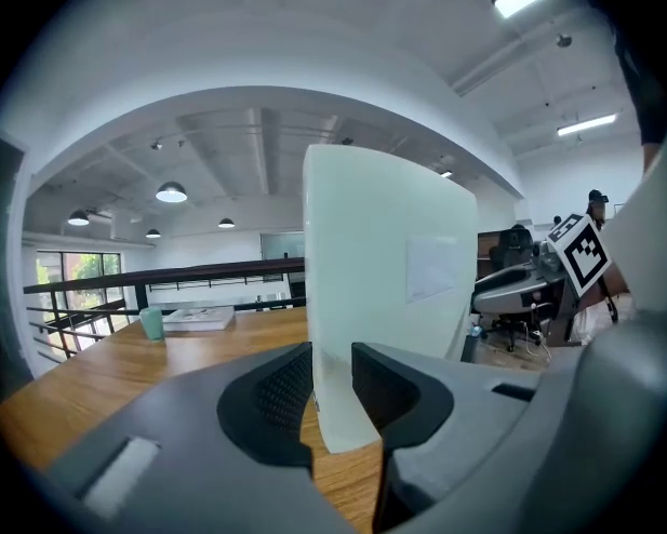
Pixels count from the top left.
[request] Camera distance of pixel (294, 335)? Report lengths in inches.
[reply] It's 19.2 in away.
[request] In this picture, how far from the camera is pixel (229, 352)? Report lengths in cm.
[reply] It's 36.8 cm away.
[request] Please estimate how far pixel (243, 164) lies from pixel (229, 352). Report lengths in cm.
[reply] ~500.7 cm
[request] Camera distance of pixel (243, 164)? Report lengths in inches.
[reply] Around 145.5 in.
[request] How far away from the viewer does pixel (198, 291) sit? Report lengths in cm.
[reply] Its depth is about 516.0 cm.
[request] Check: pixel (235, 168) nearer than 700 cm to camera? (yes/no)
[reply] Yes
